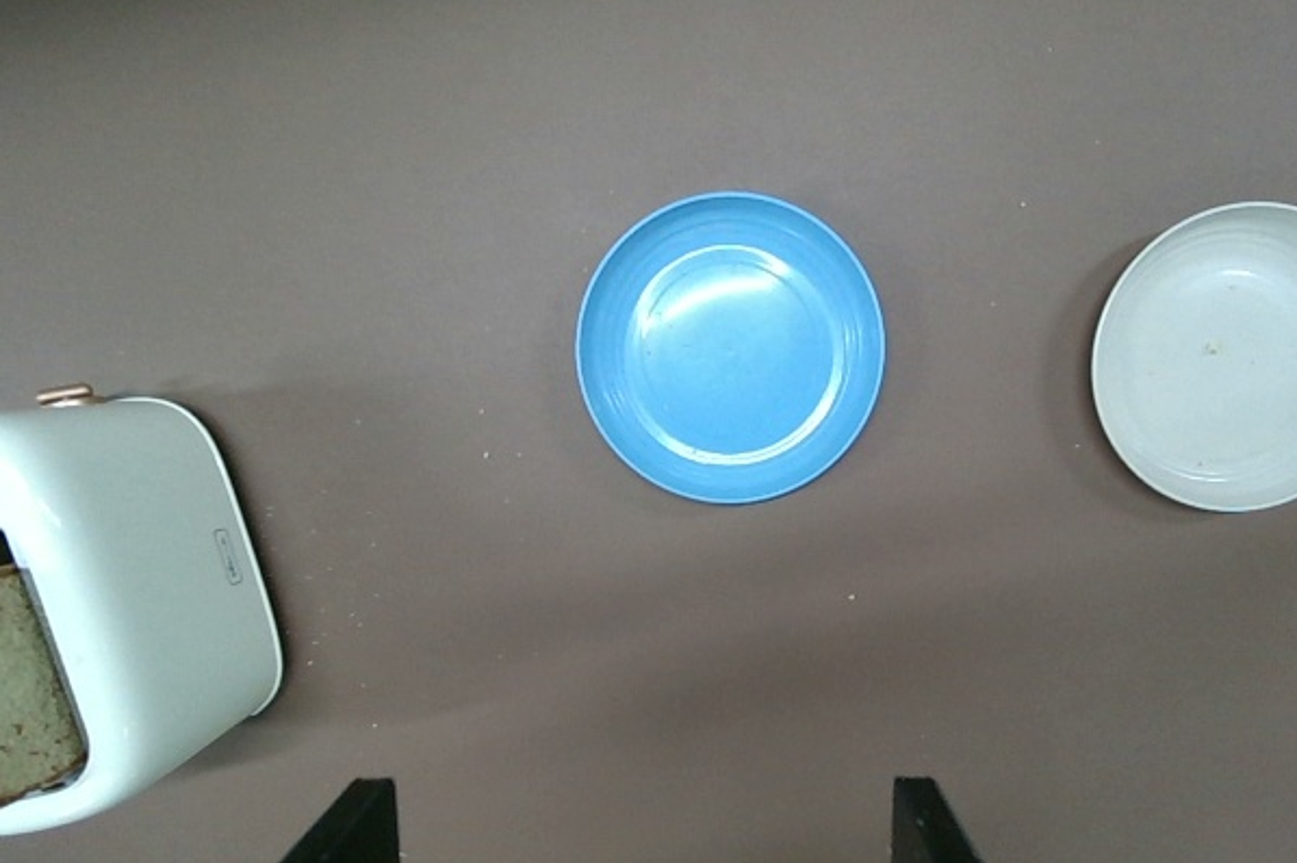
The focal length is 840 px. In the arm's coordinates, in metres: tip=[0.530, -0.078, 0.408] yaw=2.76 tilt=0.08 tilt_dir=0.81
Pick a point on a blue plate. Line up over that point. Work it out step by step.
Blue plate: pixel (729, 321)
Where the gripper would land: (703, 474)
Offset right in the image ≈ 0.019 m
Offset up in the image ≈ 0.100 m
Image right, in the arm's axes = (cos(yaw), sin(yaw)) = (cos(2.76), sin(2.76)) = (-0.928, 0.372)
Image up, in the arm's axes = (-sin(yaw), cos(yaw)) = (-0.372, -0.928)
Move = offset right * image right + offset up * image up = 0.019 * (-0.928, 0.372) + 0.100 * (-0.372, -0.928) = (-0.055, -0.086) m
New position = tip + move = (0.530, -0.078) + (-0.055, -0.086) = (0.475, -0.164) m
Length of the move = sqrt((-0.055)^2 + (-0.086)^2) = 0.102 m
Lined up before the move (within 0.02 m)? 0.102 >= 0.02, so no
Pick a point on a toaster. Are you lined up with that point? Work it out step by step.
Toaster: pixel (122, 527)
Where the gripper would land: (703, 474)
Offset right in the image ≈ -0.317 m
Offset up in the image ≈ -0.007 m
Image right, in the arm's axes = (cos(yaw), sin(yaw)) = (cos(2.76), sin(2.76)) = (-0.928, 0.372)
Image up, in the arm's axes = (-sin(yaw), cos(yaw)) = (-0.372, -0.928)
Move = offset right * image right + offset up * image up = -0.317 * (-0.928, 0.372) + (-0.007) * (-0.372, -0.928) = (0.297, -0.111) m
New position = tip + move = (0.530, -0.078) + (0.297, -0.111) = (0.827, -0.189) m
Length of the move = sqrt(0.297^2 + (-0.111)^2) = 0.317 m
Lined up (within 0.02 m)? 0.317 >= 0.02, so no
